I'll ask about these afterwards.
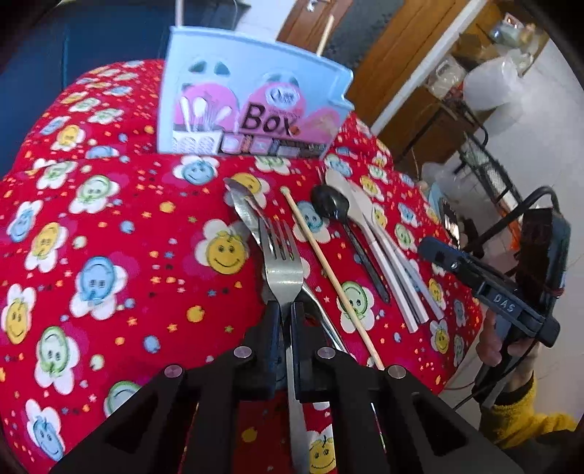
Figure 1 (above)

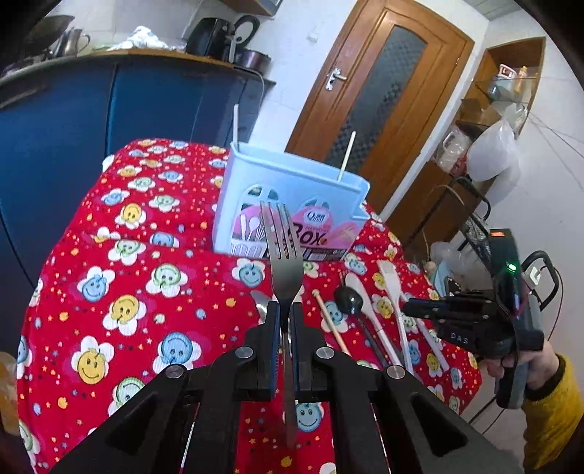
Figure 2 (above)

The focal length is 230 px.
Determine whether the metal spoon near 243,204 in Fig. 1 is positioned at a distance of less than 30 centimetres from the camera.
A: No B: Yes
B: Yes
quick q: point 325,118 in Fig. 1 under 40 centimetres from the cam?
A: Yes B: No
A: Yes
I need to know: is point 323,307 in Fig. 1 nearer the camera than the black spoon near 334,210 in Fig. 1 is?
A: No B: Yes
B: Yes
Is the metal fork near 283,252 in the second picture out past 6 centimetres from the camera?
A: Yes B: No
A: Yes
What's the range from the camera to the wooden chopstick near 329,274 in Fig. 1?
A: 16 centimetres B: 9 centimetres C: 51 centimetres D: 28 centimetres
A: 16 centimetres
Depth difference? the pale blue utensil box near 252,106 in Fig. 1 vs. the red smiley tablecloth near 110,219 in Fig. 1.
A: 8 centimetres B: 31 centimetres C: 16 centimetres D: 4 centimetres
D: 4 centimetres
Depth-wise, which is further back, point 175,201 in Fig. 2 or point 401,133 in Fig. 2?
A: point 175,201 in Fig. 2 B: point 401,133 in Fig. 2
B: point 401,133 in Fig. 2
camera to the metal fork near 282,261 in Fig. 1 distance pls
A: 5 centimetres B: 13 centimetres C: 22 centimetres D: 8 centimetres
B: 13 centimetres
